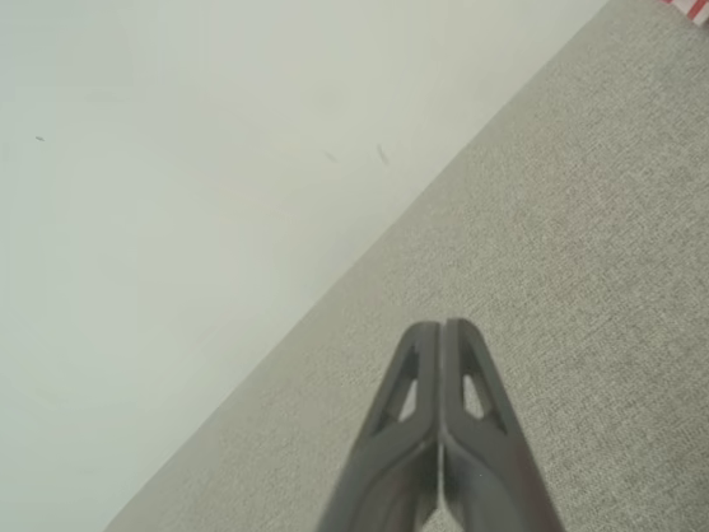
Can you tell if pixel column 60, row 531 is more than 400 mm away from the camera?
Yes.
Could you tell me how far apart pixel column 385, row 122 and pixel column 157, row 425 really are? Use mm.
~434 mm.
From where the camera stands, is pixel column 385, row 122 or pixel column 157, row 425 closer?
Pixel column 385, row 122.
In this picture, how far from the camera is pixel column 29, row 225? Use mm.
~638 mm.
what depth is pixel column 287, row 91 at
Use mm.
~567 mm.
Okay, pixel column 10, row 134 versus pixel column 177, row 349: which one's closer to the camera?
Pixel column 10, row 134.
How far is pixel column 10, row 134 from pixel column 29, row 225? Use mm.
~86 mm.
